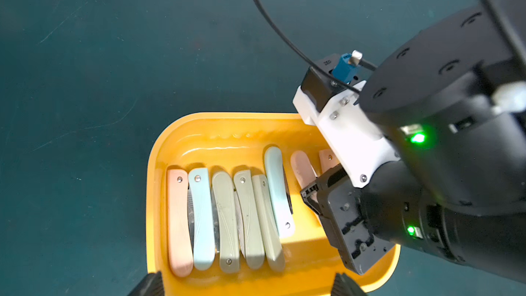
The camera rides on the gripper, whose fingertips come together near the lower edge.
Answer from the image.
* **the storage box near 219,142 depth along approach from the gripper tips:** 19 centimetres
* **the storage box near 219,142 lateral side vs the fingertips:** left
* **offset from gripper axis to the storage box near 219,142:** 3 centimetres left, 3 centimetres down
